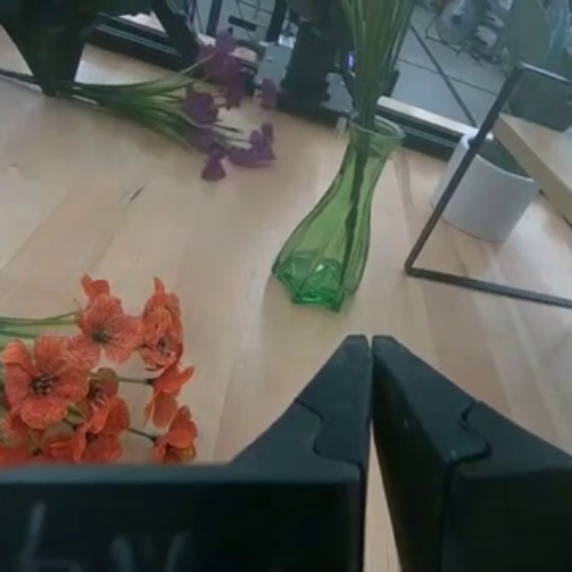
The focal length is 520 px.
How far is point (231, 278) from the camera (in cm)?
36.0
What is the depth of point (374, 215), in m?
0.50
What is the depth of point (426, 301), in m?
0.42
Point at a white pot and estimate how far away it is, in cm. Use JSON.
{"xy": [496, 193], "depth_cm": 50.3}
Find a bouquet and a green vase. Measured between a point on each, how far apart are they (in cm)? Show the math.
Bouquet: pixel (23, 380), depth ≈ 19.7 cm
Green vase: pixel (318, 264), depth ≈ 35.9 cm
Offset across the image ≈ 12.3 cm
Depth offset = 35.9 − 19.7 = 16.2 cm
Distance = √(offset across the image² + depth offset²) = √(12.3² + 16.2²) = 20.3 cm
